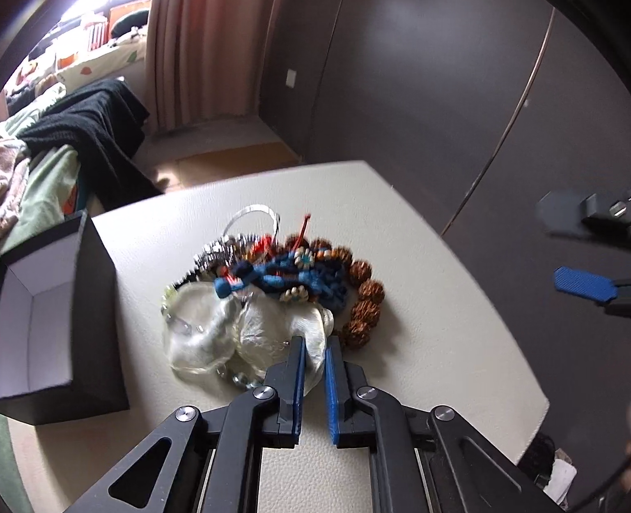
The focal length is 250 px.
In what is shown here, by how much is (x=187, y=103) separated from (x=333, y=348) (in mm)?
1500

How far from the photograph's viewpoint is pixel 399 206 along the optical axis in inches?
10.09

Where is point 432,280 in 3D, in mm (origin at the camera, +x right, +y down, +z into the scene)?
(100, 19, 199)

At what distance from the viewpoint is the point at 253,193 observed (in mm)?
230

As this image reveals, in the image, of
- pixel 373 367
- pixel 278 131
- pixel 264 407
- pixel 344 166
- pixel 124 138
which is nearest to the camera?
pixel 264 407

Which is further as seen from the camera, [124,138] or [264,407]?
[124,138]

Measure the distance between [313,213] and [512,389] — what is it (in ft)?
0.778

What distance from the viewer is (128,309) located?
135 millimetres

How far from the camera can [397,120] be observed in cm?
60.7

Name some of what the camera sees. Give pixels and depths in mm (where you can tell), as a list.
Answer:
- white table [434, 313]: 178 mm
- open black box [52, 313]

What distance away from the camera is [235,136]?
1.212 m

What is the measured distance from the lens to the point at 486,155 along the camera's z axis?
421 millimetres

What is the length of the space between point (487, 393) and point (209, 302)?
208 millimetres

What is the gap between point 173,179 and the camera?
2.984ft

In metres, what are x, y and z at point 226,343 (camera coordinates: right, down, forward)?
(-0.046, 0.044, 0.118)

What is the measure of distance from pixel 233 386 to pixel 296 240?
0.100 metres

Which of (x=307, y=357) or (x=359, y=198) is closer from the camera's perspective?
(x=307, y=357)

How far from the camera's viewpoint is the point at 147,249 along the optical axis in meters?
0.168
